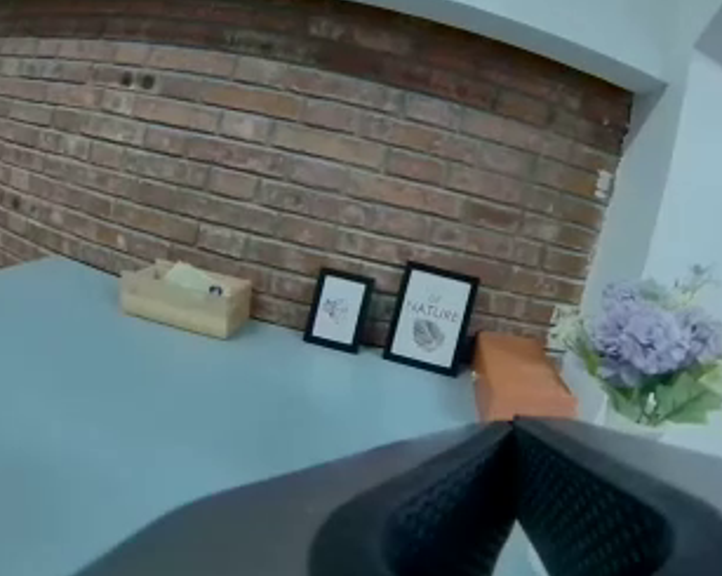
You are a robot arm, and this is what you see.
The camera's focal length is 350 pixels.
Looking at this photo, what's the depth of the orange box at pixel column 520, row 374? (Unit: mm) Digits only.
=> 569
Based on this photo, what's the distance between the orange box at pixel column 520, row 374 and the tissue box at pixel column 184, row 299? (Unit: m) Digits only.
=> 0.620
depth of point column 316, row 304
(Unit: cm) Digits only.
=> 75.9
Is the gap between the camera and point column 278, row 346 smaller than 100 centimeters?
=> yes
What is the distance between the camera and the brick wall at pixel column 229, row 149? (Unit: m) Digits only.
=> 0.752
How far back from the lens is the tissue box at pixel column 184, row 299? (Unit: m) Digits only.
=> 0.695
